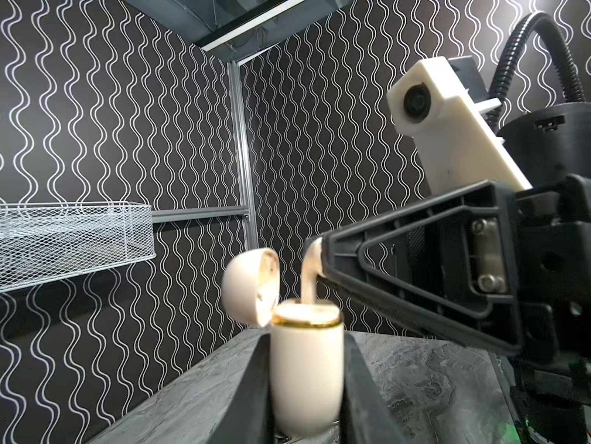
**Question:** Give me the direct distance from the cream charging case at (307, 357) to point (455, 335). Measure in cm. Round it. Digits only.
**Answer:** 7

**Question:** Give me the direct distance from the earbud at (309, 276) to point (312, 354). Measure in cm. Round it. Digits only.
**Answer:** 3

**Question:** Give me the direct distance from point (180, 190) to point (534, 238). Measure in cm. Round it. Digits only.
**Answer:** 82

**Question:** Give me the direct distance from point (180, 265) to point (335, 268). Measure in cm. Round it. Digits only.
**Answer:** 76

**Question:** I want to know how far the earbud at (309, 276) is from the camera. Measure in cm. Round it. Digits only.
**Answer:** 10

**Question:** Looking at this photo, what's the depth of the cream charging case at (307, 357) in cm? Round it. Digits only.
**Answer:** 7

